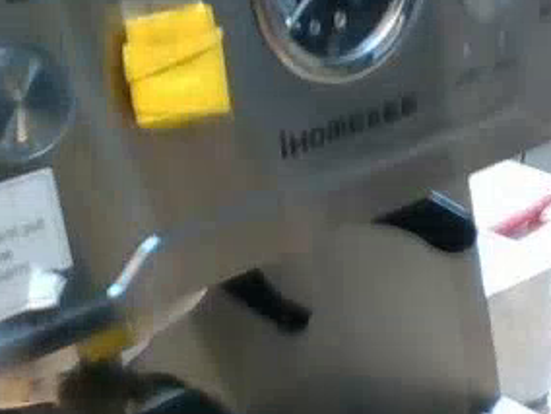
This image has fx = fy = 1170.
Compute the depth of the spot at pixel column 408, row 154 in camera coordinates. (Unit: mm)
278
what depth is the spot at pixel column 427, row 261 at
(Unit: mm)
444
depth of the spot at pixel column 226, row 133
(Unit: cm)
24.1
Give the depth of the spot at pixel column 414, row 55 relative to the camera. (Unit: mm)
270
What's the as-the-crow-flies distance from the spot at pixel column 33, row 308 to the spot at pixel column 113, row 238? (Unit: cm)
2.0
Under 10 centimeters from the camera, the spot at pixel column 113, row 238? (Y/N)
N
